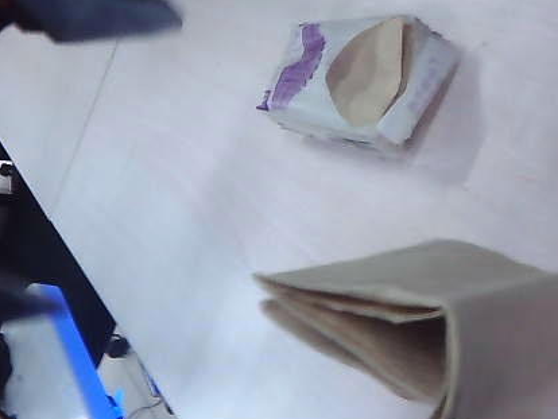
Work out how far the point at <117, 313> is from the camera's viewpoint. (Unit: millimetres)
414
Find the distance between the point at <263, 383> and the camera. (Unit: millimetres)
296
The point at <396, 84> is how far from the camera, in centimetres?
24.5
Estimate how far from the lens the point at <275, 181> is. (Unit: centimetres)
32.0
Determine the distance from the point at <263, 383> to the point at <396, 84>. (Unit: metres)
0.153
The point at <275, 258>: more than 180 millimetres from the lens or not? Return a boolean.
True
